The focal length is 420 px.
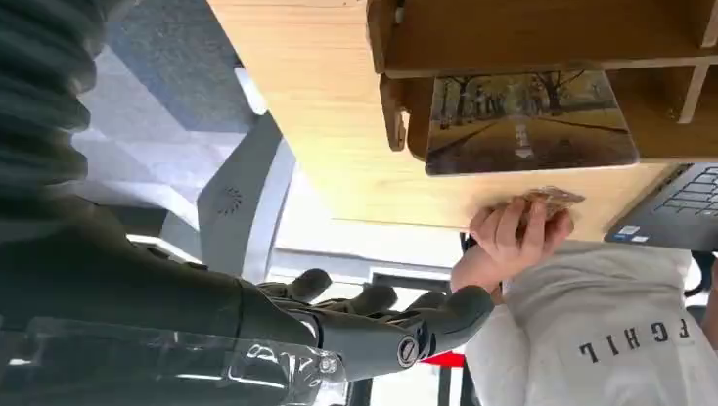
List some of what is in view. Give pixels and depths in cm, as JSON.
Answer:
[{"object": "card", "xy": [528, 120], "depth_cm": 12.2}]

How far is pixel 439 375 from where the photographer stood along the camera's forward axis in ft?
11.57

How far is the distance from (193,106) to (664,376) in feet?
5.89

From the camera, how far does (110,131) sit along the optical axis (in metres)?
2.14

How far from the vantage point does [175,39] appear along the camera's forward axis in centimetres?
144.5

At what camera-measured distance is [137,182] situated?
9.050 ft

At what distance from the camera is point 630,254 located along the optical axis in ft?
2.46

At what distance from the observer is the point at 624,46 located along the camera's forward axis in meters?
0.13

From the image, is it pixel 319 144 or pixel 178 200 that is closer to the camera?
pixel 319 144

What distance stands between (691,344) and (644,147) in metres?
0.72

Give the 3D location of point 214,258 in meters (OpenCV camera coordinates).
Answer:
(-0.425, 0.165, 1.267)

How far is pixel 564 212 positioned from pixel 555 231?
0.03 m

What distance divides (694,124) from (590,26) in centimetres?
5.1

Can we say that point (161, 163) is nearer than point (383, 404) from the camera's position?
Yes

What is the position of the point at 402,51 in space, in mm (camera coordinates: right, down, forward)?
(16, -55, 152)

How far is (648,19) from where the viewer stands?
13.2 cm

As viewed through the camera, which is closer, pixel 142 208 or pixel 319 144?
pixel 319 144

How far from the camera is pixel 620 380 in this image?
2.147ft
